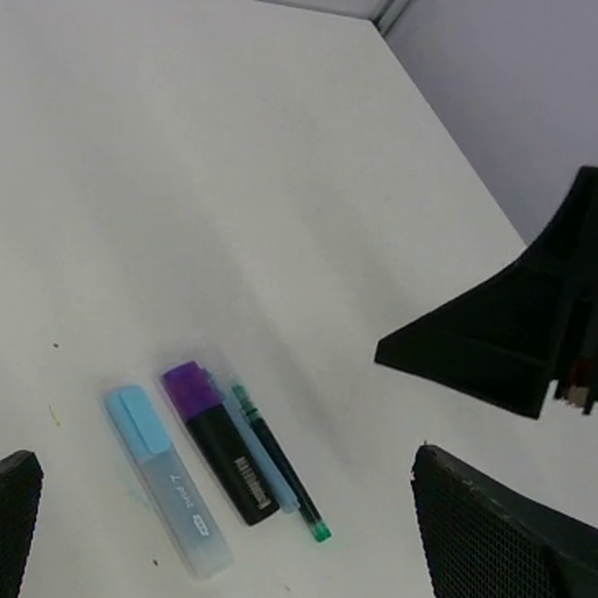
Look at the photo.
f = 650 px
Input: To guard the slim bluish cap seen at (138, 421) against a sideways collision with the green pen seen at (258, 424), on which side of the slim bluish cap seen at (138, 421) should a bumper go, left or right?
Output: right
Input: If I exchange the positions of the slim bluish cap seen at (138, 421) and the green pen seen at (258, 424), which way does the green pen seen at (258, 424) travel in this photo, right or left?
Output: left
